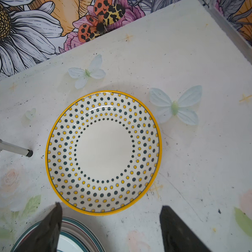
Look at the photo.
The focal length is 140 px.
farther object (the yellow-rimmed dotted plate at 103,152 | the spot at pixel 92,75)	spot at pixel 92,75
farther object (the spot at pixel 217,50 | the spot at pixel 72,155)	spot at pixel 217,50
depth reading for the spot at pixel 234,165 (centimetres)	26.2
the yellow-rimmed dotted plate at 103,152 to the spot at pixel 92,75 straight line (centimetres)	21.9
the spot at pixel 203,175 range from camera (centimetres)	26.1
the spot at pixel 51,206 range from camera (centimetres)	27.2
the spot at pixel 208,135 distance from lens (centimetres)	28.6
